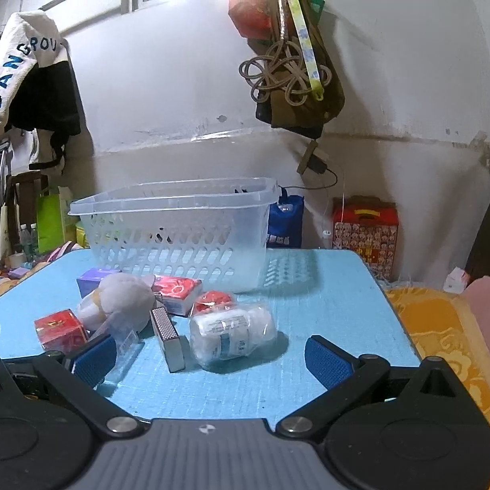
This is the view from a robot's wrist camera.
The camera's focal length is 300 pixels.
What should the robot do to move the Kent pack near (169,339) to where the wrapped roll near (231,331) is? Give the distances along the camera's left/right, up/down and forward/back.
[1] right: 5.1 cm, then up: 0.6 cm, then forward: 0.4 cm
[2] left: 5.1 cm, then up: 0.6 cm, then forward: 0.4 cm
Answer: 1
Considering only width, is the wrapped roll narrow enough to pass between fingers opened to 10 cm?
[1] No
[2] Yes
Answer: 2
